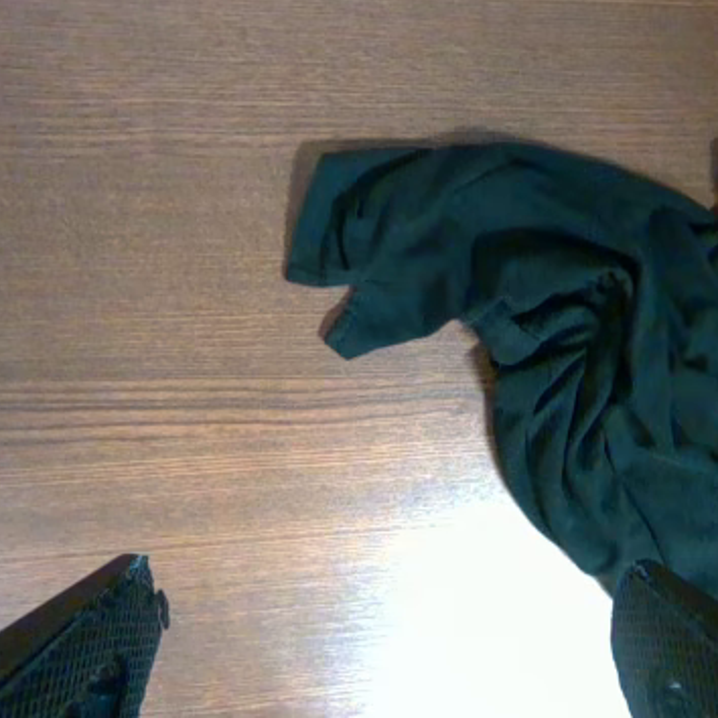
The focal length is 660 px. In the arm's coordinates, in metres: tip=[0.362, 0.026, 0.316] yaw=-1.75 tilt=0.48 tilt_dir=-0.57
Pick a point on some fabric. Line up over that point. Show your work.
Fabric: at (710, 343)
Where the gripper would land: (285, 415)
Gap right in the picture: about 0.288 m
Gap up in the picture: about 0.047 m
Picture right, in the arm's axes = (cos(yaw), sin(yaw)) = (cos(-1.75), sin(-1.75)) = (-0.178, -0.984)
Picture up, in the arm's axes = (-sin(yaw), cos(yaw)) = (0.984, -0.178)
Move = gap right * picture right + gap up * picture up = 0.288 * (-0.178, -0.984) + 0.047 * (0.984, -0.178) = (-0.005, -0.292) m
Goal = tip + move = (0.362, 0.026) + (-0.005, -0.292) = (0.357, -0.266) m
Distance to move = sqrt((-0.005)^2 + (-0.292)^2) = 0.292 m
Lined up to begin with (within 0.02 m)? 0.292 >= 0.02, so no
